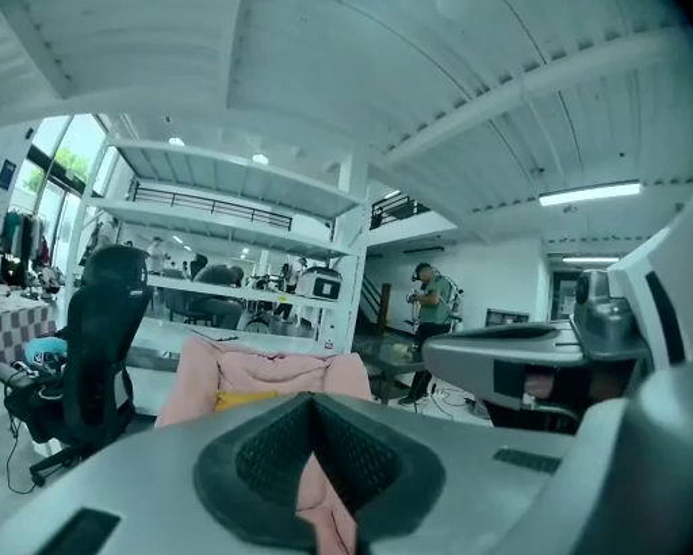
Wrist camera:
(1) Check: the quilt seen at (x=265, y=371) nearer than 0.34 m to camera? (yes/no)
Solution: no
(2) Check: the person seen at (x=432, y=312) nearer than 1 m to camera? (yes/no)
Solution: no
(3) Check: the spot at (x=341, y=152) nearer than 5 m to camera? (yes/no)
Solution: yes
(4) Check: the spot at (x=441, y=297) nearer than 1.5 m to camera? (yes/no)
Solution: no
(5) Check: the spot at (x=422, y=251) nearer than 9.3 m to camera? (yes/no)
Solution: yes
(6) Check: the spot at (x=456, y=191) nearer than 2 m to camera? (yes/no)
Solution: no
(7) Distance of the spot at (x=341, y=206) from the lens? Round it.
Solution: 1.7 m
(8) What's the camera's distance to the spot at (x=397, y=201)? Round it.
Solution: 5.4 m
